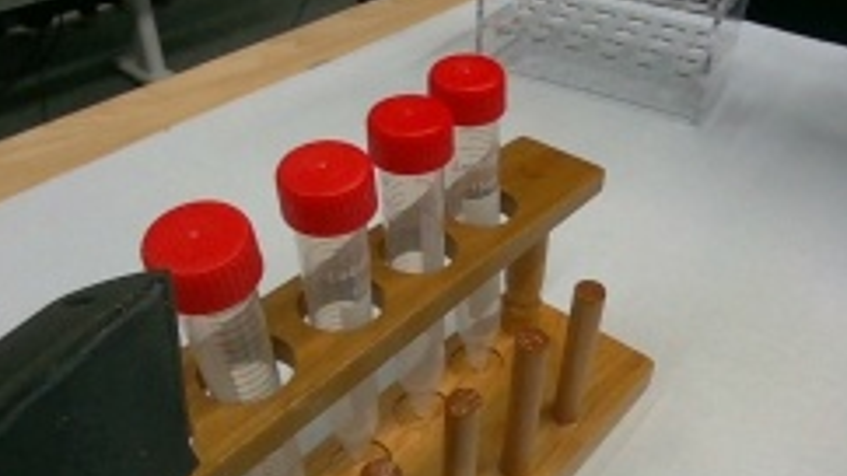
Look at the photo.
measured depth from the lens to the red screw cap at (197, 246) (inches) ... 6
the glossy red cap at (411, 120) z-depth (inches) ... 7
